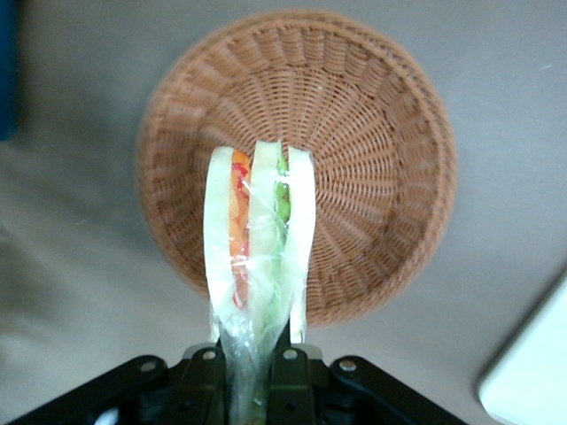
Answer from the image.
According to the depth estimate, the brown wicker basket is 33.5 cm from the camera.
